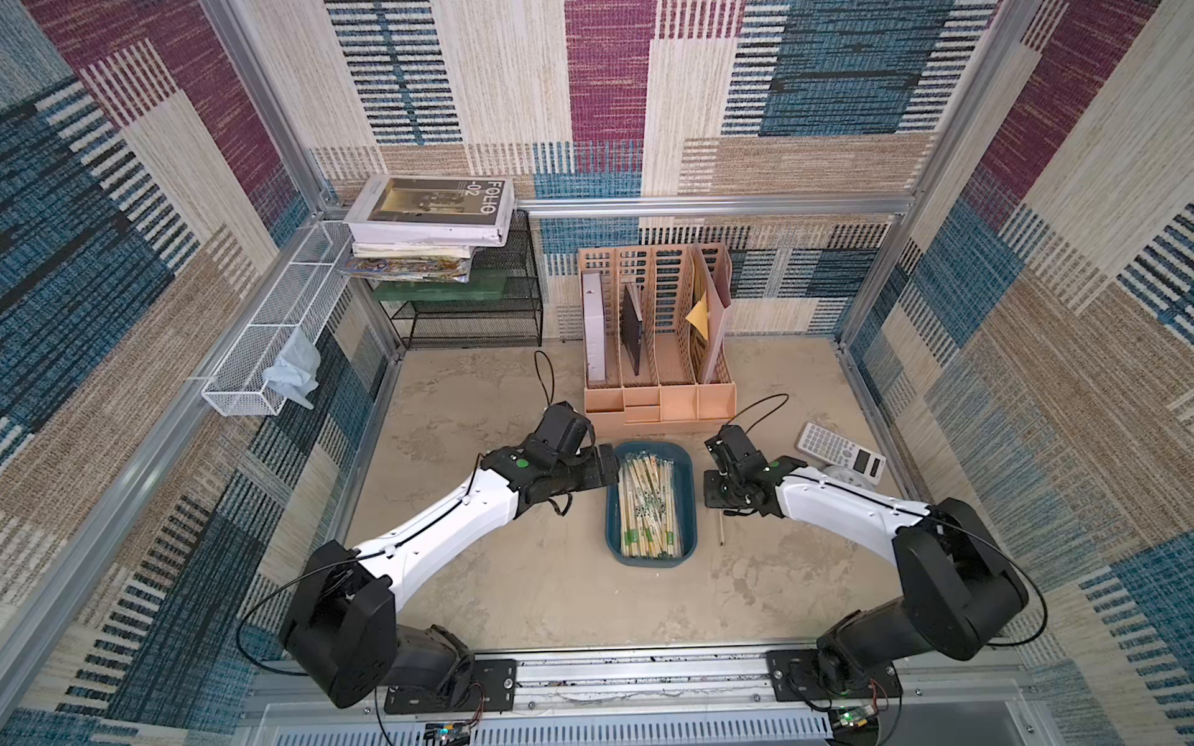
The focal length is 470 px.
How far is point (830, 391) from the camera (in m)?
1.142
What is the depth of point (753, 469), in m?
0.723
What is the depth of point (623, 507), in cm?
92.9
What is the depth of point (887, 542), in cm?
48.7
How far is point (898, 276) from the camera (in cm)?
105.4
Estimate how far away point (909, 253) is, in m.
1.020
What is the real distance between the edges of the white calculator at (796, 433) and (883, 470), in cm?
18.3
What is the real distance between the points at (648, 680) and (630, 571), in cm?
17.2
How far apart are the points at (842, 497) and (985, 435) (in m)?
0.469
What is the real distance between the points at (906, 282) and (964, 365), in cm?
24.6
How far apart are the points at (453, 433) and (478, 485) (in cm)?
54.5
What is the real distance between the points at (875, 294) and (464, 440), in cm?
103.0
